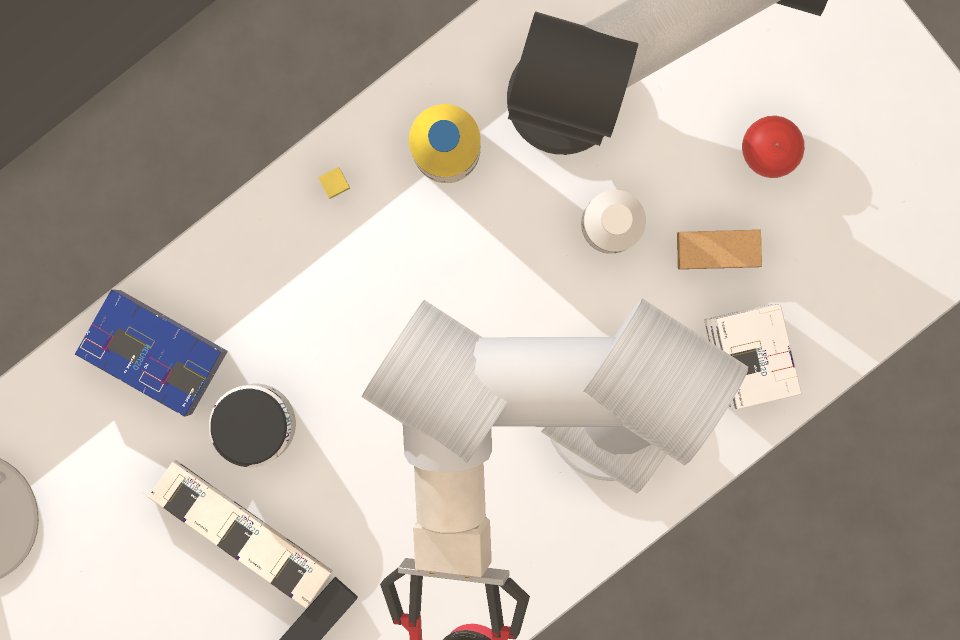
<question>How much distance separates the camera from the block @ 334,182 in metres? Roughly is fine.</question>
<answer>It's about 2.9m away.</answer>
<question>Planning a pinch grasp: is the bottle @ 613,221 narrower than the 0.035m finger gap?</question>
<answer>no</answer>
